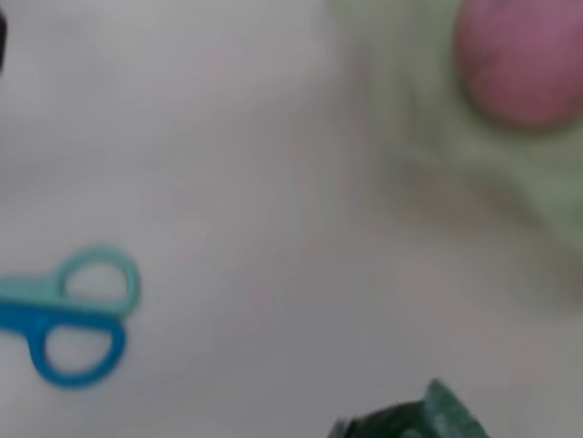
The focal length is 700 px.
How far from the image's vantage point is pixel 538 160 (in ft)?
0.970

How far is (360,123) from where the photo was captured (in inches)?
12.38

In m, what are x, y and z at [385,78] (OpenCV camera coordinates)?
(0.036, -0.054, 0.266)

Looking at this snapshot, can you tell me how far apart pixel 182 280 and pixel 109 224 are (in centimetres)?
4.2

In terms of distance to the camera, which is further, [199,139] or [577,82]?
[199,139]

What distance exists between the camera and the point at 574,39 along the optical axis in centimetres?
26.3

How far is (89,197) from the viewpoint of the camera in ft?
0.979

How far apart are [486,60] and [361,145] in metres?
0.063

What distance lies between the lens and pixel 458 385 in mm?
253

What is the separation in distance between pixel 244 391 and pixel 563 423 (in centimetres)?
11.1

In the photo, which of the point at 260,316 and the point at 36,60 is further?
the point at 36,60

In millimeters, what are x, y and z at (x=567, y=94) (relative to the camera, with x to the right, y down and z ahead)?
(108, -49, 274)

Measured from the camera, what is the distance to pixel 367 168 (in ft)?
0.990

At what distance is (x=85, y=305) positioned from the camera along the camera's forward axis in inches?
10.52

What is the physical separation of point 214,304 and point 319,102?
0.108 metres

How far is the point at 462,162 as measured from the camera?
0.296 meters

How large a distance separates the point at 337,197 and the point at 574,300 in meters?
0.100

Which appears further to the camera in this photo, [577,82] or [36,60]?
[36,60]

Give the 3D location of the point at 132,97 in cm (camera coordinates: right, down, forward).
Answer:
(-7.4, -5.6, 32.5)

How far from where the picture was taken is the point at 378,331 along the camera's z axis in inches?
10.38

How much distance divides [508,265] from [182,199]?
0.136 meters
